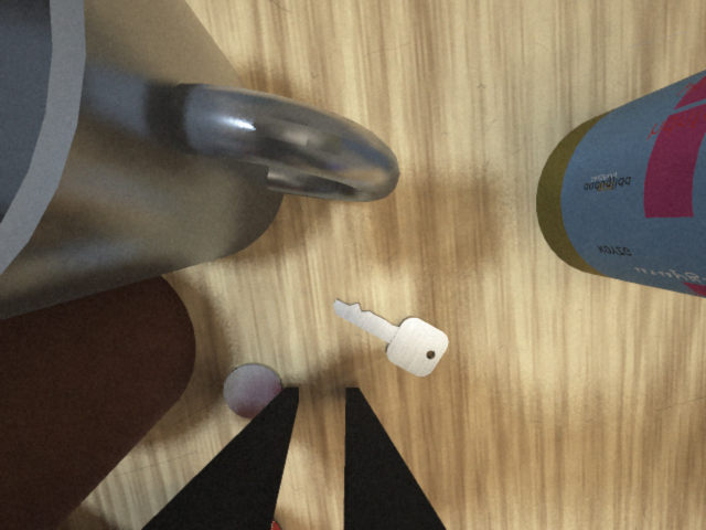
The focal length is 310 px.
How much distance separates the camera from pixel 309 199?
0.408 feet

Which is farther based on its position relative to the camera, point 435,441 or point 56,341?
point 435,441

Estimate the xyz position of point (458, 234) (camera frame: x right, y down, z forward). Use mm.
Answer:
(44, -13, 128)

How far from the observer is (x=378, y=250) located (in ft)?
0.420

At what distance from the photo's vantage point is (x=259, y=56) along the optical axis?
117mm

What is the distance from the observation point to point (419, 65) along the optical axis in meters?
0.119

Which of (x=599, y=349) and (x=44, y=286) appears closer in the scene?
(x=44, y=286)

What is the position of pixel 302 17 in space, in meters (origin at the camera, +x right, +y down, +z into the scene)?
(-0.019, -0.093, 0.115)

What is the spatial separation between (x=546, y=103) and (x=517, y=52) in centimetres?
2.2

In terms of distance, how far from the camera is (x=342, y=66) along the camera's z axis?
11.8 cm

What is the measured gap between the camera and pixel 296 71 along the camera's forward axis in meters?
0.118

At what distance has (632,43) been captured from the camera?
0.392ft

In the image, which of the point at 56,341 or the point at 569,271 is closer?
the point at 56,341

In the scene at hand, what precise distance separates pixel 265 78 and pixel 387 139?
0.053 metres

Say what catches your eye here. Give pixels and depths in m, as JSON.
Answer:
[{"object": "mug", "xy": [136, 142], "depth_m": 0.037}, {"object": "key", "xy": [400, 338], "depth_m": 0.130}, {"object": "coin", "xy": [250, 389], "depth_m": 0.133}]

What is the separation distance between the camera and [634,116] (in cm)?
9.0

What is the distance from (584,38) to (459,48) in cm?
4.9

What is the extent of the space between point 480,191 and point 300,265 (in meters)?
0.080
